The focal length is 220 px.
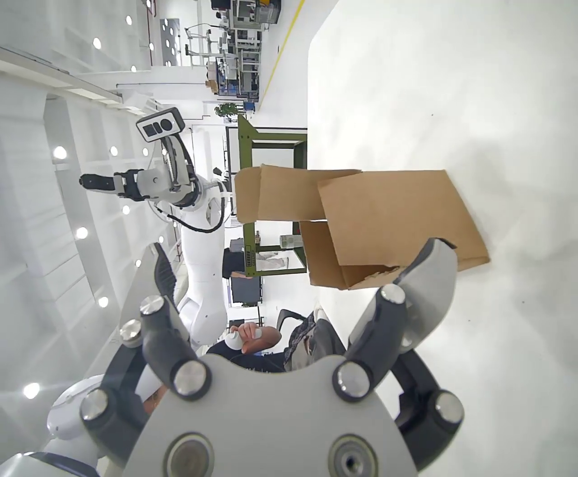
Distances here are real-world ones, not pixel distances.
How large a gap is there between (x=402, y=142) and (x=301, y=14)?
2.386 meters

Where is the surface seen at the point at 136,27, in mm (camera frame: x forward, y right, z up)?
(3740, -2908, 3864)

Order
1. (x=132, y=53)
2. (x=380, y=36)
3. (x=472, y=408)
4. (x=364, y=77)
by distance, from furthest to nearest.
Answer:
(x=132, y=53)
(x=364, y=77)
(x=380, y=36)
(x=472, y=408)

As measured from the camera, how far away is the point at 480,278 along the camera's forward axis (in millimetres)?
154

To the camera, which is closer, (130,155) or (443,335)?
(443,335)

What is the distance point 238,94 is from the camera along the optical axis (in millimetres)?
3444

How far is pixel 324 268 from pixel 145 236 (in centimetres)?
586.3

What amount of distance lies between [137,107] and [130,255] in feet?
9.756

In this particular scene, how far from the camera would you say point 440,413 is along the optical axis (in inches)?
2.37

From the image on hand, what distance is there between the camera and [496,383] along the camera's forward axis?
14.1 cm

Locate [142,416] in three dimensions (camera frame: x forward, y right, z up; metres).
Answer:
(0.061, -0.045, -0.059)

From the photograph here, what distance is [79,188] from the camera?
3.516m

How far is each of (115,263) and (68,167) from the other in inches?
75.50

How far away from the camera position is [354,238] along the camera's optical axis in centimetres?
15.7

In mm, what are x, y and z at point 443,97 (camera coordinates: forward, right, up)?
(169, 130, 109)

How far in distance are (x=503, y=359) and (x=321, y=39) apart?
513mm

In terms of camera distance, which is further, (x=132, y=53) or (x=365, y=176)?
(x=132, y=53)

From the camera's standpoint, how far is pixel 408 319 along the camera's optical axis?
7.7 cm

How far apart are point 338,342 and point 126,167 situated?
5.463m

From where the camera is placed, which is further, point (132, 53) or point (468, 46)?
point (132, 53)

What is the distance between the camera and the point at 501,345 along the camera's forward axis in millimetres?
139

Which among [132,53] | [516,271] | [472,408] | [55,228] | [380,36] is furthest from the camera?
[132,53]

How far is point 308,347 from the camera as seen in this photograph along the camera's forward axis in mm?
706
